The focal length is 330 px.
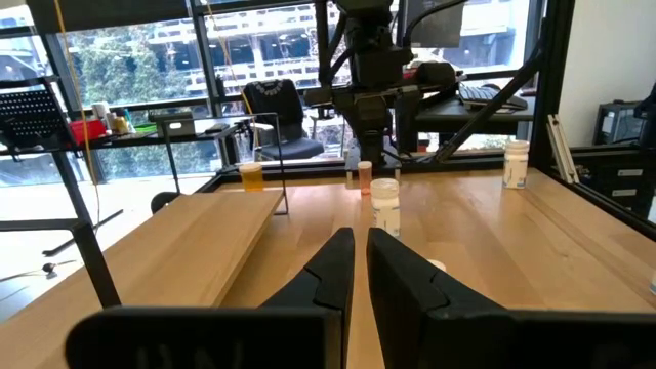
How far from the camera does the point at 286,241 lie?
50.6 centimetres

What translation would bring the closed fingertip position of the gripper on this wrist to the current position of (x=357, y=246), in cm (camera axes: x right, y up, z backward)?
(2.7, -6.4, -36.3)

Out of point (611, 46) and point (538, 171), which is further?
point (611, 46)

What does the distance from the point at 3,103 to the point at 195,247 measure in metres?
2.533

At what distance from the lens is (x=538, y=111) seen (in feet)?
2.276

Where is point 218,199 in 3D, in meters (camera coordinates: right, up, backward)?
(-0.193, -0.020, -0.571)

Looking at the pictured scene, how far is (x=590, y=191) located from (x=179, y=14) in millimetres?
3703

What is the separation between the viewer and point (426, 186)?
67.1cm

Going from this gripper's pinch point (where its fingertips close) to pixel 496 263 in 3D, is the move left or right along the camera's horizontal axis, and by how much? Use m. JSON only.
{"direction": "right", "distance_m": 0.193}

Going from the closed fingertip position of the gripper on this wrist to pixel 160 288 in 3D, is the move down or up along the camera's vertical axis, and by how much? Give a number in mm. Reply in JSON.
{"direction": "down", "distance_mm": 85}

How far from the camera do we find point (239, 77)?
3.425 meters

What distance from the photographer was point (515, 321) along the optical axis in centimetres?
3.4

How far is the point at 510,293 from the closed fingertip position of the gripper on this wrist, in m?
0.319

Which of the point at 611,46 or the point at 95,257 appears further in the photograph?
the point at 611,46

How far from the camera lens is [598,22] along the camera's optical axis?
2.656 m

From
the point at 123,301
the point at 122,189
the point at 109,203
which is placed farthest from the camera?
the point at 122,189

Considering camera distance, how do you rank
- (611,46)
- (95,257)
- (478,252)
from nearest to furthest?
(95,257) < (478,252) < (611,46)

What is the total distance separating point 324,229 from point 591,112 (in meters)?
3.375

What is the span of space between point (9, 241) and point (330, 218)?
3.388 m

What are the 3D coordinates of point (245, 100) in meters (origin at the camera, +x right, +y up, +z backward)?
(-0.744, 0.758, -2.887)

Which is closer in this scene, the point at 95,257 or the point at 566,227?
the point at 95,257

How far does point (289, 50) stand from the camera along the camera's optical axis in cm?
330.7

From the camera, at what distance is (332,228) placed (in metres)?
0.534

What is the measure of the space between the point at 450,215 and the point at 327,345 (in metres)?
0.537

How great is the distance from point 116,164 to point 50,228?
392.4cm

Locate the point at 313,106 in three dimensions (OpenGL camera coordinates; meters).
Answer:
(-0.022, 0.102, -0.412)

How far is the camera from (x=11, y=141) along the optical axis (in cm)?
210.6
